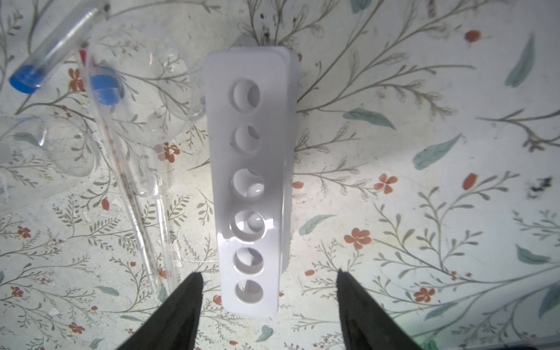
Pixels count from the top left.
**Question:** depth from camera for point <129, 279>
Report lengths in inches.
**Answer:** Approx. 7.8 inches.

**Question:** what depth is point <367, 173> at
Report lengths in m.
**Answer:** Approx. 0.140 meters.

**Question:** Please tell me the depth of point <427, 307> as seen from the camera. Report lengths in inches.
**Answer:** Approx. 6.7 inches.

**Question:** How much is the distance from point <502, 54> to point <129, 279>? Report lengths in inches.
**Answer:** Approx. 13.0 inches.

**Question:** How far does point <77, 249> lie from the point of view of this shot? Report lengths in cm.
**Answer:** Approx. 19.2 centimeters.

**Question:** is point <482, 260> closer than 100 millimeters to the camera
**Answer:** No.

